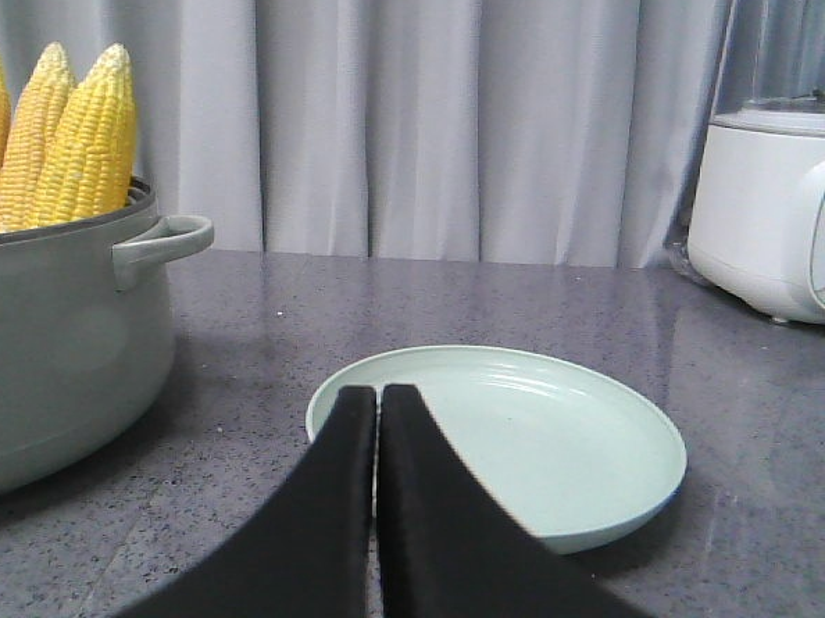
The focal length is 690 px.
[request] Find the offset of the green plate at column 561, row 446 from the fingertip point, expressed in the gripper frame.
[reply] In gripper coordinates, the offset from the fingertips to the green plate at column 561, row 446 is 0.103 meters right, 0.165 meters down and 0.223 meters forward.
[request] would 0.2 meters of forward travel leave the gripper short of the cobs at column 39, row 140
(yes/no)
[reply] Yes.
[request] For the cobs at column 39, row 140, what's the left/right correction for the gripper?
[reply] With respect to the gripper tips, the lateral displacement of the cobs at column 39, row 140 is 0.210 meters left.
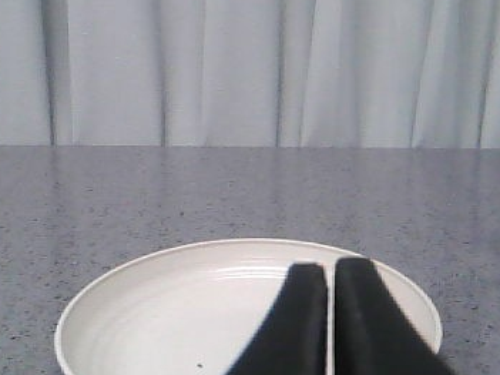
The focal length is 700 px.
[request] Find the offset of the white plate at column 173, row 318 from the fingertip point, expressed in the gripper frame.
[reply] In gripper coordinates, the offset from the fingertips to the white plate at column 173, row 318 is 0.086 meters left, 0.178 meters down and 0.235 meters forward.
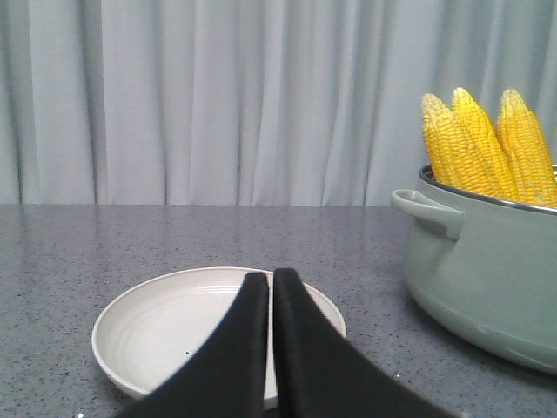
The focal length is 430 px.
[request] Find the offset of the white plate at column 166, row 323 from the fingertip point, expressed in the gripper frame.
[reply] In gripper coordinates, the offset from the fingertips to the white plate at column 166, row 323 is 0.088 meters left, 0.174 meters down and 0.206 meters forward.
